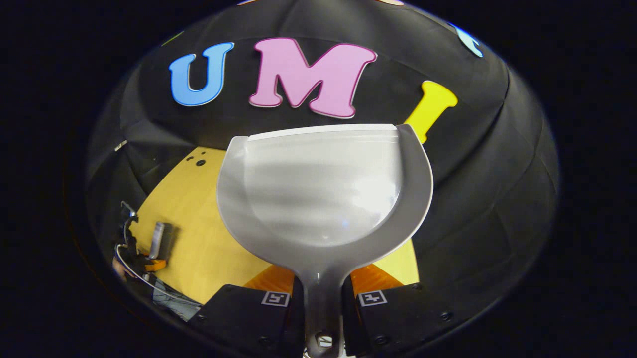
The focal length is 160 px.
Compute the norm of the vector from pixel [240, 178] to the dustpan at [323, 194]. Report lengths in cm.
9.4 cm

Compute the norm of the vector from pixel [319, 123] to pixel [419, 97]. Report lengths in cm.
26.1 cm

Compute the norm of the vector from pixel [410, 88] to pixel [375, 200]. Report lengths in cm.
31.3 cm

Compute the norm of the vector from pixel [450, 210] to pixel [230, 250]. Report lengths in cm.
71.8 cm

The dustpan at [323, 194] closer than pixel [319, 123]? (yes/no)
yes

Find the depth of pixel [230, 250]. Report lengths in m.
0.257 m

